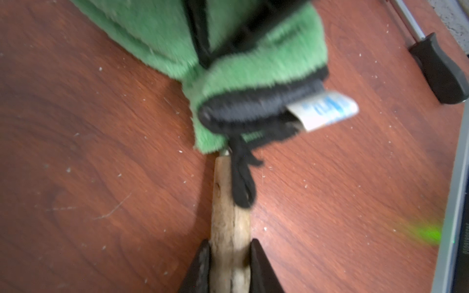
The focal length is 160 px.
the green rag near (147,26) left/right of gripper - Left
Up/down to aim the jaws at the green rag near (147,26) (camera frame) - Up
